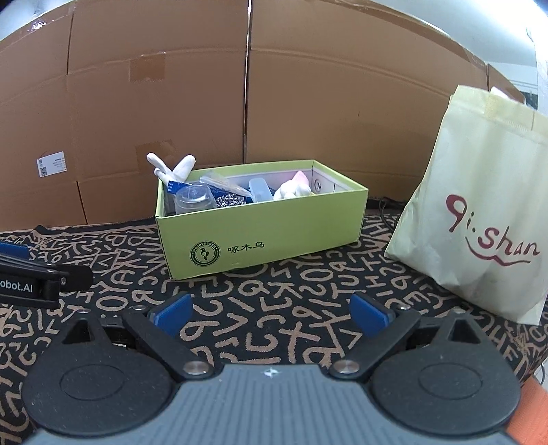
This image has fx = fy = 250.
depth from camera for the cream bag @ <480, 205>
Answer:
0.201 m
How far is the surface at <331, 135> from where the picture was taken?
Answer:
0.453 m
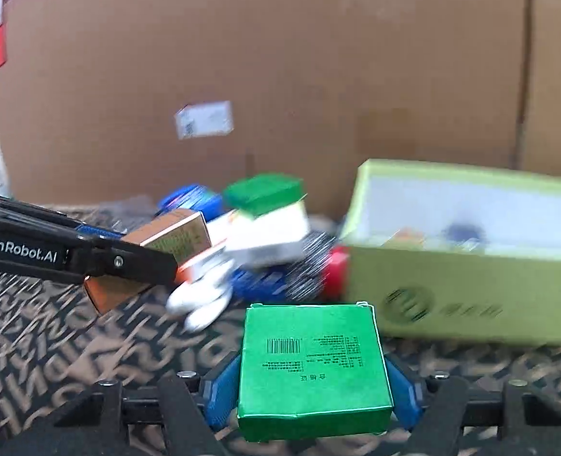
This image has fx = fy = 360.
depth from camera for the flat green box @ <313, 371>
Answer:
0.116 m
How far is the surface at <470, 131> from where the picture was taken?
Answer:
0.362 m
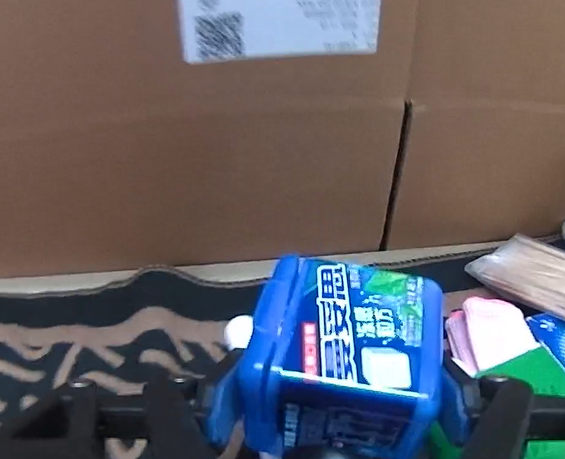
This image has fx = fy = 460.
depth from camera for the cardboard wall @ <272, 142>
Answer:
0.206 m
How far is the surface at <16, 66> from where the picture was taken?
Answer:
0.163 m
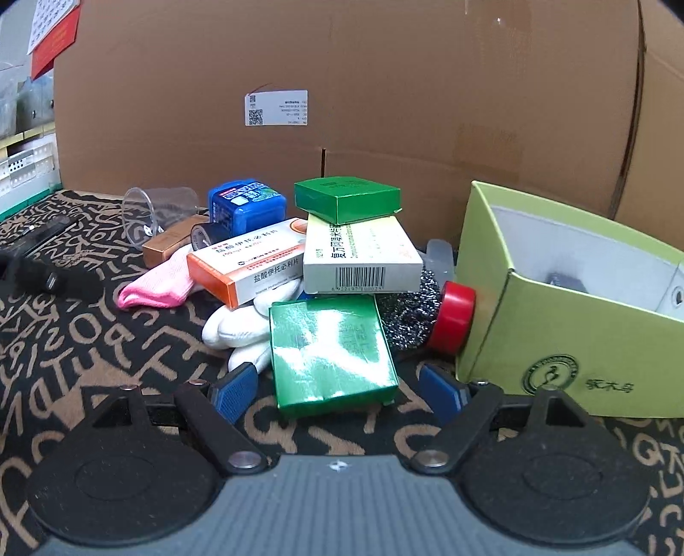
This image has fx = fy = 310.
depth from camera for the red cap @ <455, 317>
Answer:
0.178 m
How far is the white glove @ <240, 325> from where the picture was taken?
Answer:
0.174 m
